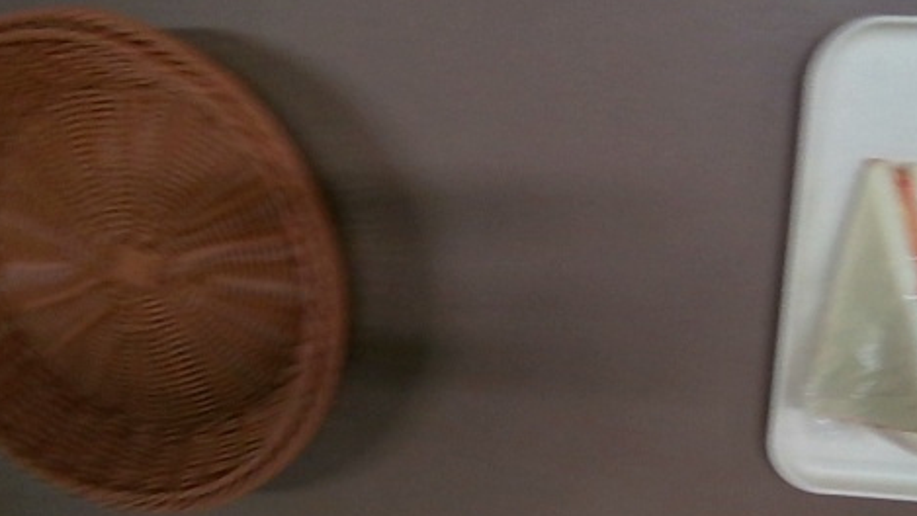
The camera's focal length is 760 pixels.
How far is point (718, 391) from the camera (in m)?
0.454
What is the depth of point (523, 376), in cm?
46.9
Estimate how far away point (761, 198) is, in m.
0.420
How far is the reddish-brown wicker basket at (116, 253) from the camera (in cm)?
44.8
